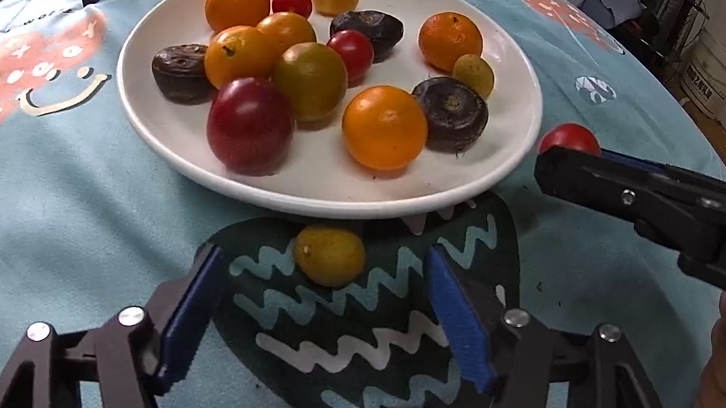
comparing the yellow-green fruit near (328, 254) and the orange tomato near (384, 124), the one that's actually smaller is the yellow-green fruit.
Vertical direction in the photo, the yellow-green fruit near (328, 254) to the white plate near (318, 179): up.
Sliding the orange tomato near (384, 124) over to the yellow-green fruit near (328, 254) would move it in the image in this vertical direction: down.
